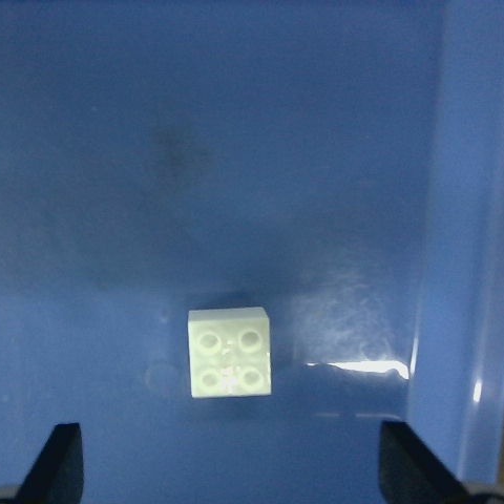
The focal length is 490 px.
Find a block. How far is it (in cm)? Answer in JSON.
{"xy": [228, 340], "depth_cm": 19.2}
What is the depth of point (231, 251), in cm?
20.7
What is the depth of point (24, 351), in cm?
21.5
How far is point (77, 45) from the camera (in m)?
0.196
